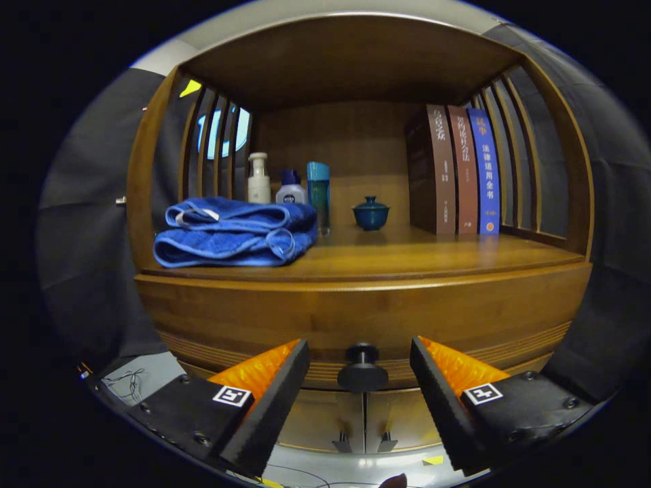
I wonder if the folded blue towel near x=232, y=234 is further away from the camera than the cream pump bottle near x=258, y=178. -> no
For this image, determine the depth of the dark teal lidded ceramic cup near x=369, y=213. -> 37.4 cm
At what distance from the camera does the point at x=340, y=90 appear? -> 38.3 cm
